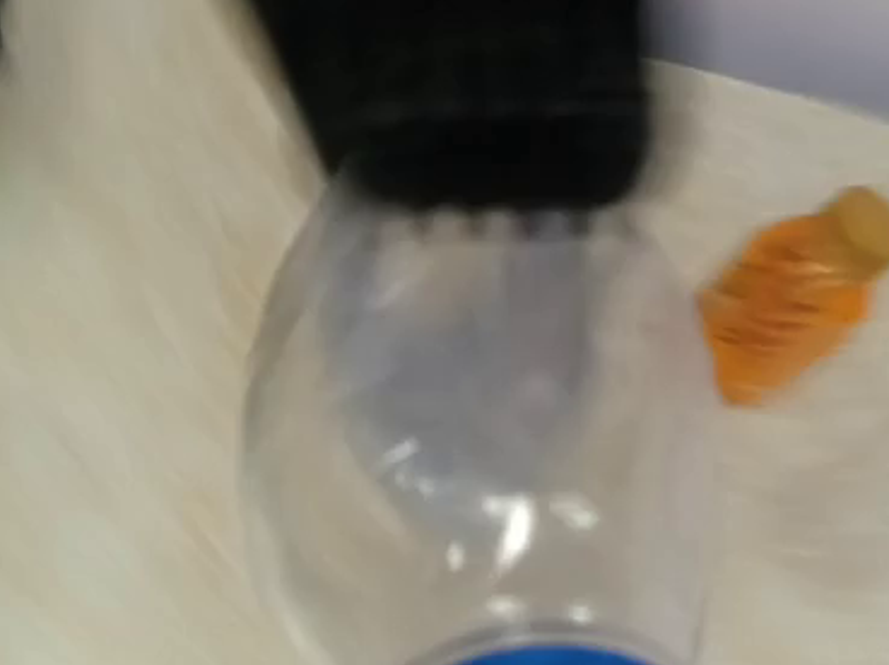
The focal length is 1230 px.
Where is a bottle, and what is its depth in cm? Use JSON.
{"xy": [784, 304], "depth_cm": 52.3}
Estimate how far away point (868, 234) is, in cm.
50.7
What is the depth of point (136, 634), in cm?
39.0
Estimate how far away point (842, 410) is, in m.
0.611
